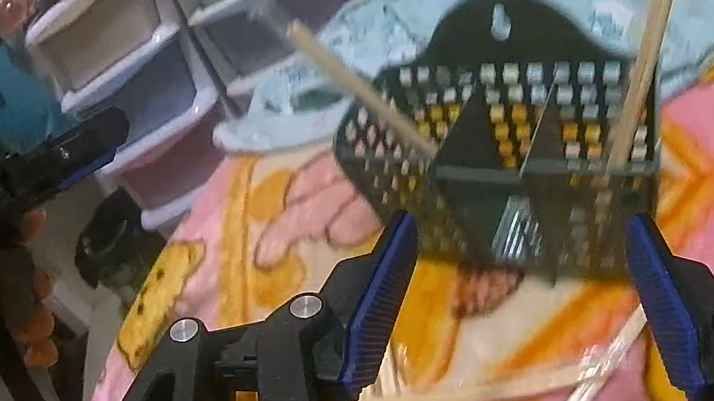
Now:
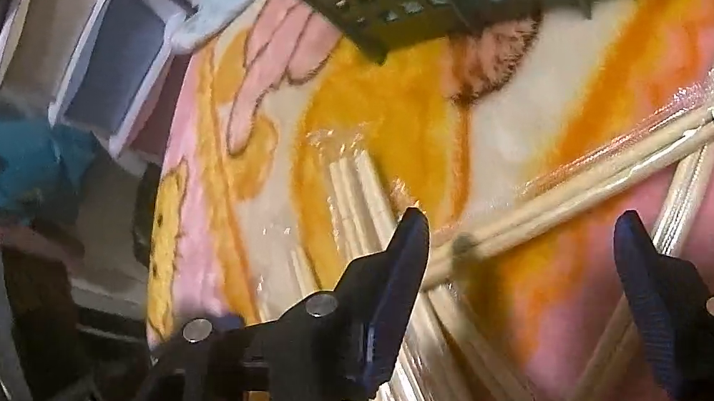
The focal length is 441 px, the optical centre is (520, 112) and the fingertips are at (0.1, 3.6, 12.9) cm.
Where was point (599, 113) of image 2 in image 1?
[540, 346]
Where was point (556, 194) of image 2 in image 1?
[501, 385]
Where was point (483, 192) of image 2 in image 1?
[458, 372]
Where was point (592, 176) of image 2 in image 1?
[525, 381]
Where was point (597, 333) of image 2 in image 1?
out of view
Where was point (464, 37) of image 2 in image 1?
[469, 271]
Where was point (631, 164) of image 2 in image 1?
[550, 381]
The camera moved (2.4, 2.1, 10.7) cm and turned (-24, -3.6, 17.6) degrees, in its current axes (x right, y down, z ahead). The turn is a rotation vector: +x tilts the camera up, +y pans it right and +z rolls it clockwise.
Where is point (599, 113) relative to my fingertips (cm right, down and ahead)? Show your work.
In image 1: (540, 346)
Lens distortion: too large to triangulate
Estimated depth ~ 15.2 cm
Right of the camera = (x - centre x) * depth / focal length = (599 - 520) * 15.2 / 441 = 2.7 cm
Down from the camera = (y - centre y) * depth / focal length = (113 - 112) * 15.2 / 441 = 0.0 cm
Offset = (right, down, depth) - fingertips = (2.7, 0.0, 15.2) - (0.1, 3.6, 12.9) = (2.6, -3.6, 2.3) cm
If I closed now, would that point be between the fingertips? no
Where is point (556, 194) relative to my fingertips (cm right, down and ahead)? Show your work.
In image 1: (501, 385)
Lens distortion: too large to triangulate
Estimated depth ~ 13.7 cm
Right of the camera = (x - centre x) * depth / focal length = (556 - 520) * 13.7 / 441 = 1.1 cm
Down from the camera = (y - centre y) * depth / focal length = (194 - 112) * 13.7 / 441 = 2.5 cm
Offset = (right, down, depth) - fingertips = (1.1, 2.5, 13.7) - (0.1, 3.6, 12.9) = (1.0, -1.1, 0.8) cm
If I closed now, would that point be between the fingertips? maybe
